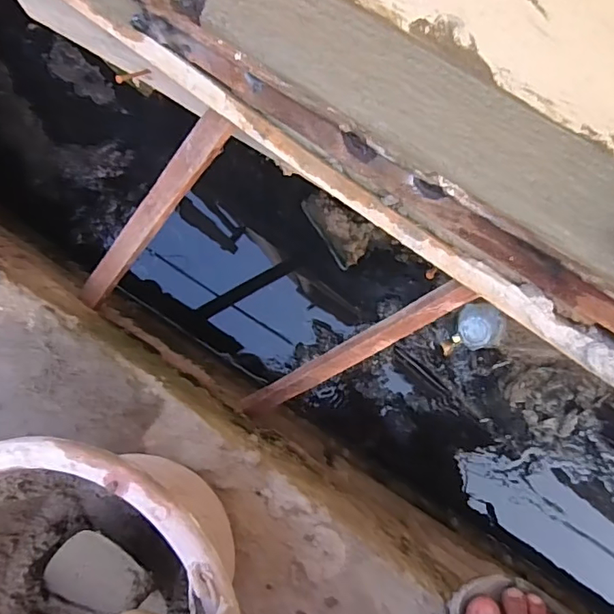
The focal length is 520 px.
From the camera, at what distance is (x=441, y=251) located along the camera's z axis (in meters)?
0.40

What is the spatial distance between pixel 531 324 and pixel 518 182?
4.19 inches

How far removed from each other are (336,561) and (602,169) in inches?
14.70

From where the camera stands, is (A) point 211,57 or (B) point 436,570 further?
(B) point 436,570

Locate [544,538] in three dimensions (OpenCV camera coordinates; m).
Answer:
(0.357, 0.350, 0.784)

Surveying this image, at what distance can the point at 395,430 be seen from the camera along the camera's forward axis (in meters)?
0.80

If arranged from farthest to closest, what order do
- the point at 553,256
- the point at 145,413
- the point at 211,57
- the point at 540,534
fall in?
the point at 540,534
the point at 145,413
the point at 211,57
the point at 553,256

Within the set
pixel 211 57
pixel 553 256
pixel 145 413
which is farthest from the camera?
pixel 145 413

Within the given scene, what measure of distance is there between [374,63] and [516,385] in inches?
22.60

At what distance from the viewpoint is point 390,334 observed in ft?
1.62

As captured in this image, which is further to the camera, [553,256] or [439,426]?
[439,426]

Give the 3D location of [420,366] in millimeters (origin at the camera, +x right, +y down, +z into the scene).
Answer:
(176, 93, 809)

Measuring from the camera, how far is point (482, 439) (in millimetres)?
803

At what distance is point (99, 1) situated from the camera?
42.9cm

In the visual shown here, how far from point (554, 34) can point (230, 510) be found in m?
0.43

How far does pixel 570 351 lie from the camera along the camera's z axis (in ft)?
1.28

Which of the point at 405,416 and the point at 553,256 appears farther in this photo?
the point at 405,416

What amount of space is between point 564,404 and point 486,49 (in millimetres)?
603

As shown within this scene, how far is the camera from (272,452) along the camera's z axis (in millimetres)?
513

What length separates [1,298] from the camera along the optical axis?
19.25 inches

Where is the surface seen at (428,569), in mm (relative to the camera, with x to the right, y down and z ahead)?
(115, 248, 488)

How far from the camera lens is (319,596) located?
0.45 metres

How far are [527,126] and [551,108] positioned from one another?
20 mm
